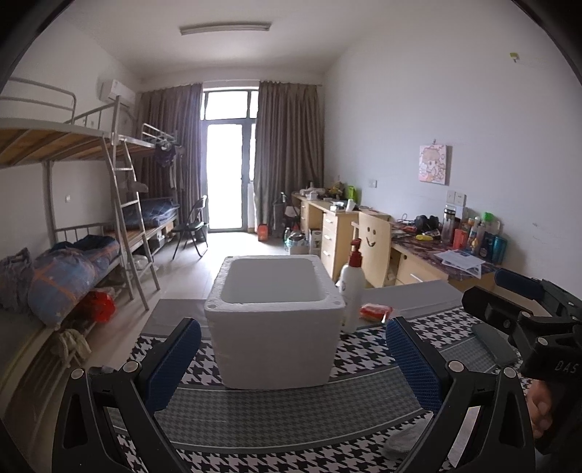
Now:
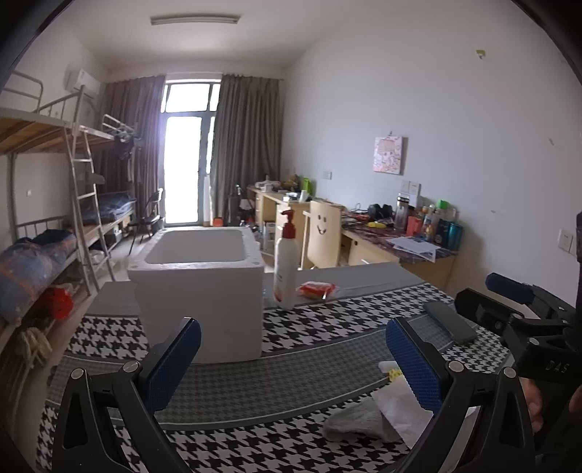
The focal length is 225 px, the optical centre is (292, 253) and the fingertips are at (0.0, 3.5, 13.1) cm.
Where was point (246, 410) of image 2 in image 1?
[315, 433]
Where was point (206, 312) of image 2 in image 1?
[282, 346]
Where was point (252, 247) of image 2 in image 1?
[328, 282]
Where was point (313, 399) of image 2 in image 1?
[375, 421]
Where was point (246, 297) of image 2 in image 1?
[323, 334]
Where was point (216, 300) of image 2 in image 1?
[295, 337]
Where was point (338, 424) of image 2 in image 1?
[396, 444]
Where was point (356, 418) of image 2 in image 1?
[411, 438]
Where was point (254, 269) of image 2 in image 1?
[336, 309]
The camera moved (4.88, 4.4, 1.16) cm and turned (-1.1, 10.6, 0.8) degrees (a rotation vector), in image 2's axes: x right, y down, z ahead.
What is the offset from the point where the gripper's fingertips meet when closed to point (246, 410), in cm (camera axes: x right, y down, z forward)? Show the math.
Match in image 1: (315, 433)
Lens distortion: too large to triangulate
Estimated depth ≈ 22.8 cm
Right of the camera ≈ -5.8 cm
Down from the camera ≈ 19.8 cm
From the fingertips = (right, down, depth) − fingertips = (-5.8, 19.8, 22.8) − (0.0, 3.5, 13.1) = (-5.8, 16.3, 9.7) cm
If I closed now, would that point be between the fingertips? no
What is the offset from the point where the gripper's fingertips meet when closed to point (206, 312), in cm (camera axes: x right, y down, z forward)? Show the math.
Match in image 1: (282, 346)
Lens distortion: too large to triangulate
Estimated depth ≈ 25.7 cm
Right of the camera ≈ -10.7 cm
Down from the camera ≈ 7.3 cm
From the fingertips = (right, down, depth) − fingertips = (-10.7, 7.3, 25.7) − (0.0, 3.5, 13.1) = (-10.7, 3.8, 12.6) cm
If I closed now, would that point be between the fingertips? no
